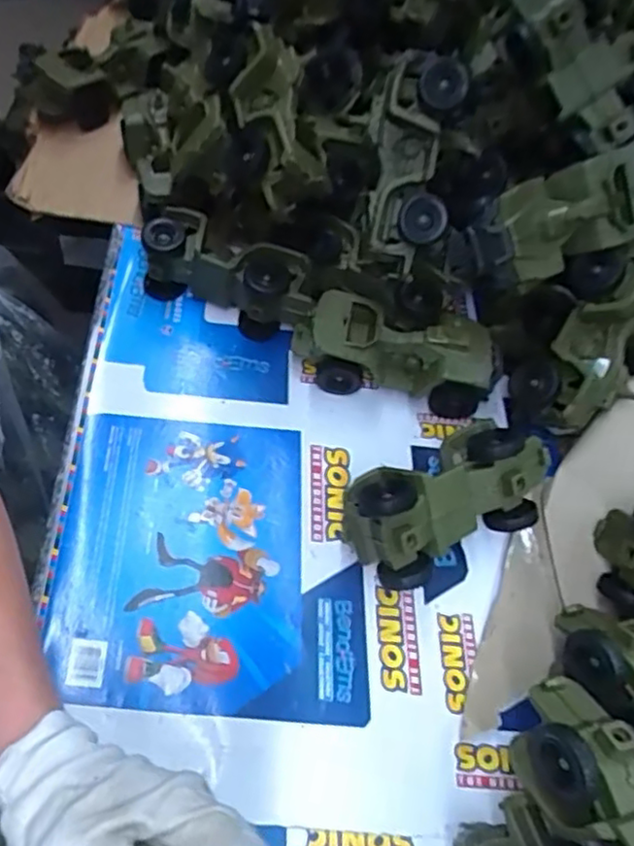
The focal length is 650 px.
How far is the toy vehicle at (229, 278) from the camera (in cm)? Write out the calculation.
Edge pixels: (143, 249), (303, 313)
Physical span: about 18.0 cm
Span in the image = sqrt((303 - 143)^2 + (313 - 249)^2) = 172 px
Depth = focal length * physical span / span in the image = 650 * 18.0 / 172 = 68.0 cm
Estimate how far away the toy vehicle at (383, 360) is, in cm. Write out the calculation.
Edge pixels: (293, 331), (497, 376)
Physical span: about 20.6 cm
Span in the image = sqrt((497 - 293)^2 + (376 - 331)^2) = 209 px
Depth = focal length * physical span / span in the image = 650 * 20.6 / 209 = 64.1 cm
